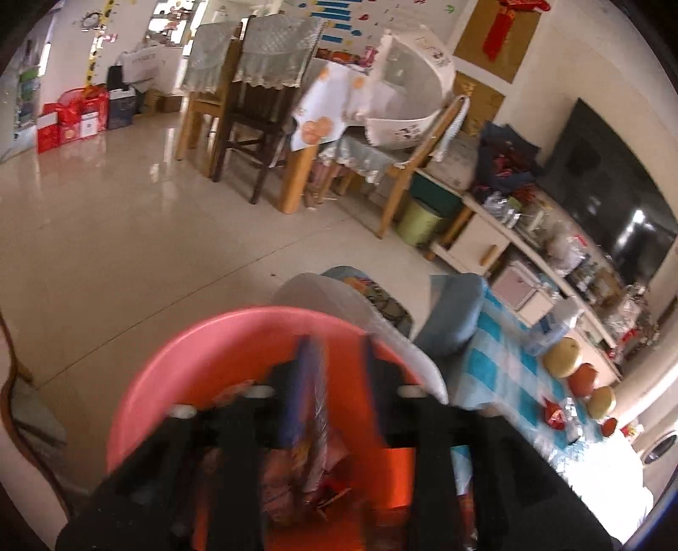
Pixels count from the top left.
Between the green bin at (420, 221) and the cluttered TV cabinet at (551, 254), the distance is 32 inches.
The scene depth at the pink basin at (178, 373) is 6 inches.
The scene depth at the green bin at (420, 221) is 56 inches.
The distance from the spot at (480, 148) to the pink basin at (178, 373) is 58 inches.
The distance from the camera to the cluttered TV cabinet at (551, 254) is 41 inches.
